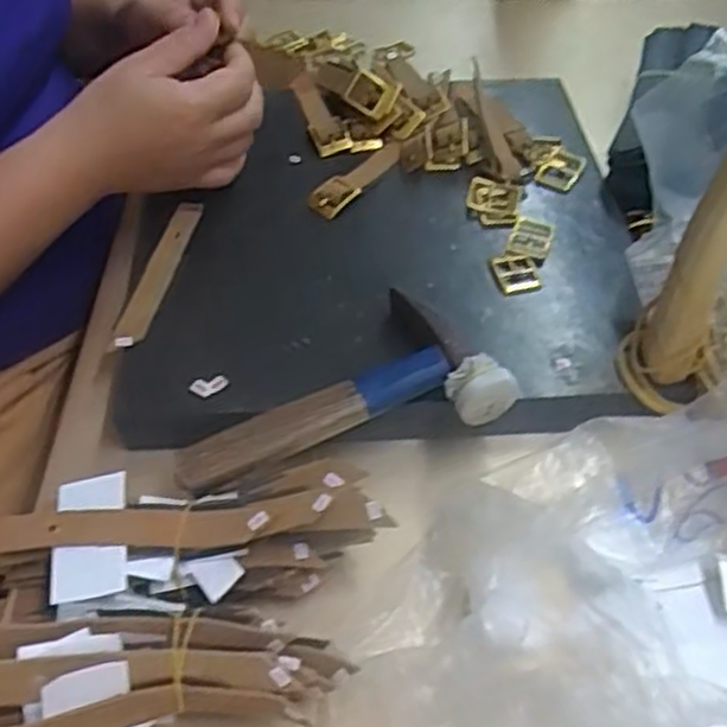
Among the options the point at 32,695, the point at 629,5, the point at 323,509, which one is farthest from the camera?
the point at 629,5

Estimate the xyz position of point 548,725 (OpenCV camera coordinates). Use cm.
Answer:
(6.3, 12.3, 29.8)

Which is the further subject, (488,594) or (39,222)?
(39,222)

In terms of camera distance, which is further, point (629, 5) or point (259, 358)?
point (629, 5)

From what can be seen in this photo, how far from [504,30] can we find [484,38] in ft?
0.08

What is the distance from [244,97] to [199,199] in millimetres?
76

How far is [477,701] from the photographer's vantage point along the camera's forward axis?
1.057 ft

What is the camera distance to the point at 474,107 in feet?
1.89

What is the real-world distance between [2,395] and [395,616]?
329mm

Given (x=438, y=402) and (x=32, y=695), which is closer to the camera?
(x=32, y=695)

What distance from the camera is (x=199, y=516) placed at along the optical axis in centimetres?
37.2

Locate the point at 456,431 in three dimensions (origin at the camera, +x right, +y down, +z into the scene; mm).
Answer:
(48, 35, 446)

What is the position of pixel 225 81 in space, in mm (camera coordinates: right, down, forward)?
(-77, -158, 469)

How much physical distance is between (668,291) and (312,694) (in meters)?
0.25

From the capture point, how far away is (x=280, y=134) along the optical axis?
56.4 cm

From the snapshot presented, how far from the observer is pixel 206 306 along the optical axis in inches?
18.98

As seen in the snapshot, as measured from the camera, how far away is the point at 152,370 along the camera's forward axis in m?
0.45

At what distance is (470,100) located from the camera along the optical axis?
1.909 feet

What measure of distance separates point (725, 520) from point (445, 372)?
0.14m

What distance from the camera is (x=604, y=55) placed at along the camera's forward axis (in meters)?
0.74

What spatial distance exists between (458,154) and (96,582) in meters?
0.34

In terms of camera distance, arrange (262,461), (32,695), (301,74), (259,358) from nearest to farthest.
(32,695) < (262,461) < (259,358) < (301,74)

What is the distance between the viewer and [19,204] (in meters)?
0.47
